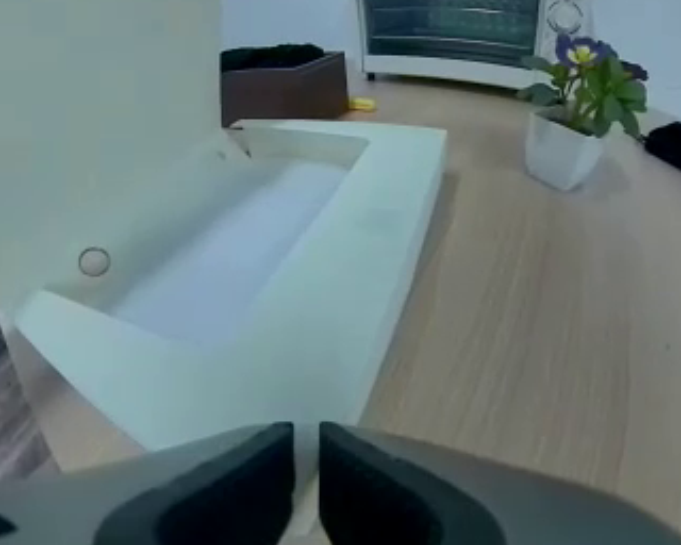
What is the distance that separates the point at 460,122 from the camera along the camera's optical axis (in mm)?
441

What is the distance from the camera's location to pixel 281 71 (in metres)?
0.380

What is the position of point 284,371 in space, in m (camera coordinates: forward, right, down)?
(0.130, -0.023, 0.042)

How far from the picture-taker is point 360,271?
0.160 m

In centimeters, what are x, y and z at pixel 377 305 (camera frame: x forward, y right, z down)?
(14.8, 1.7, 1.5)

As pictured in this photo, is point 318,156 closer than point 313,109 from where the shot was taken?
Yes

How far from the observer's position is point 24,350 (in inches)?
7.67

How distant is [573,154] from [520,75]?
1.031 ft

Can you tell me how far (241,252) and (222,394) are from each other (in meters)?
0.143

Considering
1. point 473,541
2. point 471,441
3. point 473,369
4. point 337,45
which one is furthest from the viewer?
point 337,45

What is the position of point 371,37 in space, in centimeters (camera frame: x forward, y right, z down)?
(56.3, 7.2, -47.1)

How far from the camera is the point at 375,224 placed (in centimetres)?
18.5

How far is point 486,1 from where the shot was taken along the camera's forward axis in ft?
1.379

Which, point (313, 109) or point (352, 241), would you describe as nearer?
point (352, 241)

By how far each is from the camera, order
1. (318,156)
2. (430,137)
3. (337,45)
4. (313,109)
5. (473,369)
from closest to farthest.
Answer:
1. (473,369)
2. (430,137)
3. (318,156)
4. (313,109)
5. (337,45)

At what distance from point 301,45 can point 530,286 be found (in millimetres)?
477

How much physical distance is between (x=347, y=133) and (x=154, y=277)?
8.74 inches

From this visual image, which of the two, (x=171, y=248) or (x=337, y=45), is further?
(x=337, y=45)

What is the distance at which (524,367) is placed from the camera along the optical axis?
17.8 centimetres

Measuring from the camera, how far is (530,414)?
15.8cm

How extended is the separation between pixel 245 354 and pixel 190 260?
0.146 meters

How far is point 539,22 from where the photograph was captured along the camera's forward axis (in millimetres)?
398

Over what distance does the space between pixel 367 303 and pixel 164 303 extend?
0.500 feet
